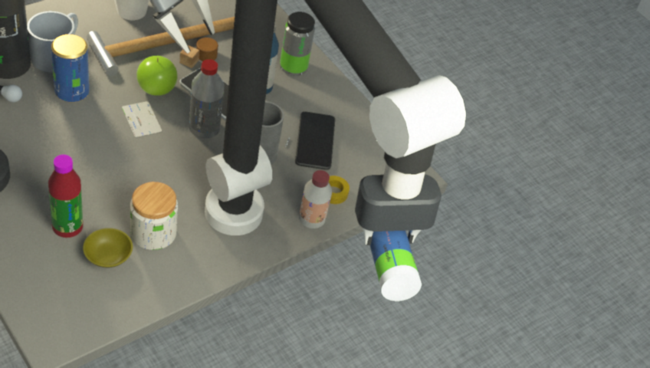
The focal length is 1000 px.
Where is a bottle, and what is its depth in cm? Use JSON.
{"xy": [395, 264], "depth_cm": 130.9}
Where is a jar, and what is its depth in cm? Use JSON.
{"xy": [297, 44], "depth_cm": 200.6}
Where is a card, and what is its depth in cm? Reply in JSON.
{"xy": [142, 119], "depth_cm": 193.2}
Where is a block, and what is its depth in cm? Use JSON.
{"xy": [189, 57], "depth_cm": 203.0}
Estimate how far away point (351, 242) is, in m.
2.767
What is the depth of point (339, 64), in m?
3.252
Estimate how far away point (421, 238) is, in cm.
281.6
